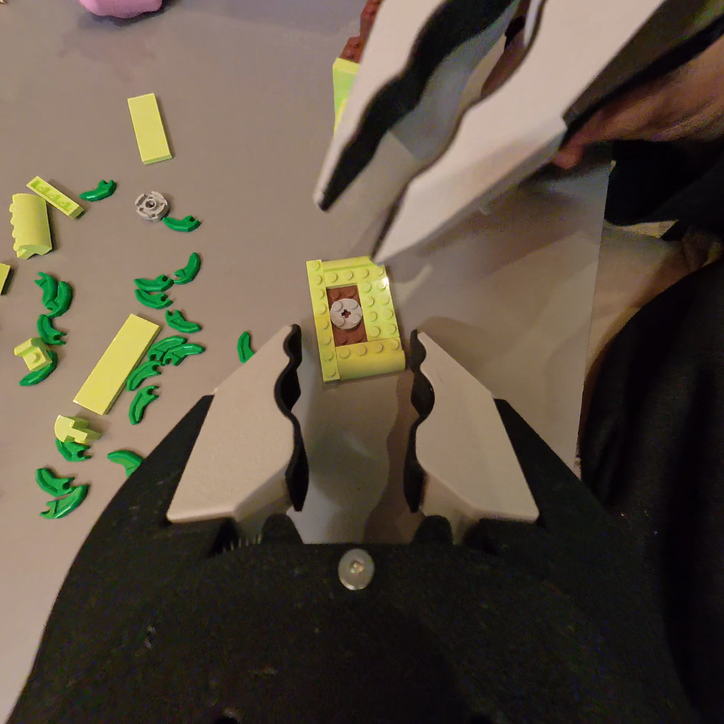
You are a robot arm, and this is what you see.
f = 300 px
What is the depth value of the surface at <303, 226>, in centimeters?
17.0 cm.

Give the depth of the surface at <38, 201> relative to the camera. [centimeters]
16.3 cm.

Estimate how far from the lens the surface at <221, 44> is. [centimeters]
20.0 cm.

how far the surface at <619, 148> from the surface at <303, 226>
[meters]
0.195 m.

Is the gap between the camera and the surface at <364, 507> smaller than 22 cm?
Yes.

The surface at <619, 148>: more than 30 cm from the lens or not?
No.

